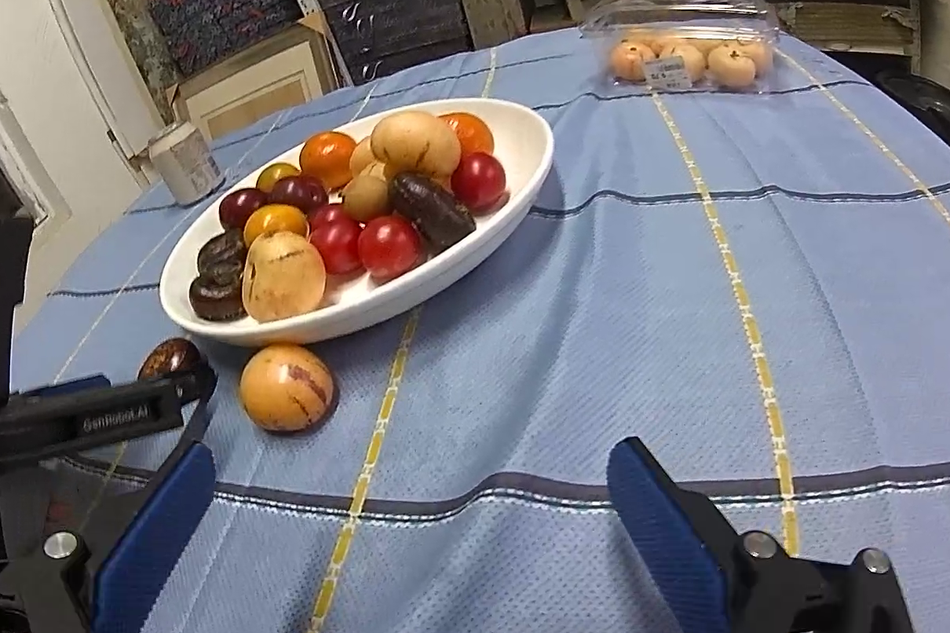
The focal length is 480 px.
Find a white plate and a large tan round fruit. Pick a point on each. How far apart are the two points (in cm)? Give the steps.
White plate: at (358, 304), depth ≈ 18.5 cm
Large tan round fruit: at (288, 386), depth ≈ 18.6 cm
Gap across the image ≈ 4.3 cm
Depth gap = 18.6 - 18.5 = 0.1 cm
Distance = √(gap across the image² + depth gap²) = √(4.3² + 0.1²) = 4.3 cm
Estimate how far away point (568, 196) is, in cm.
25.9
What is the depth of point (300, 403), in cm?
18.7
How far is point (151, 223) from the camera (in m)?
0.51
